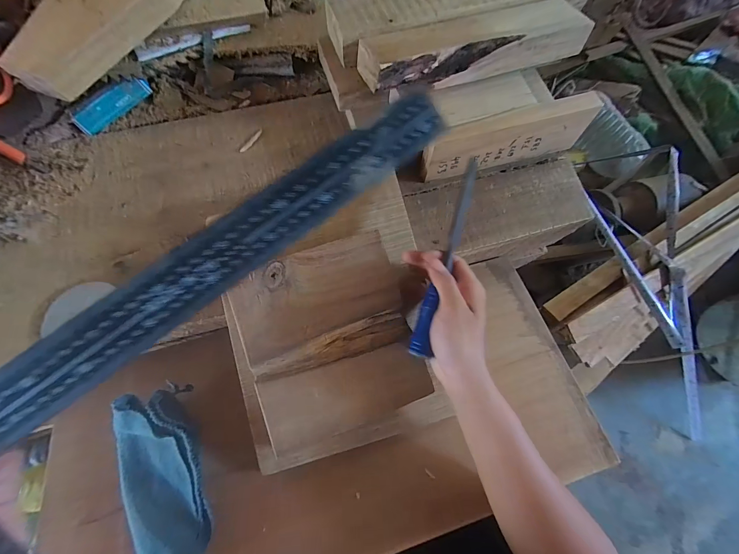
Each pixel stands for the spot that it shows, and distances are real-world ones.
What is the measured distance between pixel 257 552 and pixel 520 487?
27.2 centimetres

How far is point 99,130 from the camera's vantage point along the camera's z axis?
18.09 inches

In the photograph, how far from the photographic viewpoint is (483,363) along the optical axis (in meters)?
0.289

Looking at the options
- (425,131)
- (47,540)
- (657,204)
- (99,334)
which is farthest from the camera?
(657,204)

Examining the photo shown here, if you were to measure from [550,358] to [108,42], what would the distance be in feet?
2.211

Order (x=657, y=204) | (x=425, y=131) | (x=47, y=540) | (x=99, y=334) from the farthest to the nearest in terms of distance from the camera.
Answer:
1. (x=657, y=204)
2. (x=47, y=540)
3. (x=425, y=131)
4. (x=99, y=334)

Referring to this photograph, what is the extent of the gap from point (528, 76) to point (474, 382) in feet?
1.463

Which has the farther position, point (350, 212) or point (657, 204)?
point (657, 204)

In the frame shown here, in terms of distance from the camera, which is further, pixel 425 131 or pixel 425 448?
pixel 425 448

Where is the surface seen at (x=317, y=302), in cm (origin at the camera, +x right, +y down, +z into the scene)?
(-5.6, 2.7, 33.6)

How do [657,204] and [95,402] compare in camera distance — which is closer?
[95,402]

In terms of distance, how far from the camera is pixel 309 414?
320 mm

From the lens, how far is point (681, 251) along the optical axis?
0.803 meters

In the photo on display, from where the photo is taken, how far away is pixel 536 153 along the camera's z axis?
0.451 meters

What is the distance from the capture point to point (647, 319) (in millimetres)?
715

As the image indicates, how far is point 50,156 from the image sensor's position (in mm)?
429

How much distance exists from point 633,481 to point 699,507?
0.728 feet

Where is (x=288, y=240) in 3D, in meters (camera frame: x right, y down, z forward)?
(-0.059, -0.027, 0.231)

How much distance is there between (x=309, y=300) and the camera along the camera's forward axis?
1.100ft

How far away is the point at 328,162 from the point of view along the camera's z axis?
238 mm

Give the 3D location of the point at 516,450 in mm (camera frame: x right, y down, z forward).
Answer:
(134, 158, 287)

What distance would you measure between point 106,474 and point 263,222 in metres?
0.375

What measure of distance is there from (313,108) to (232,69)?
0.446 ft
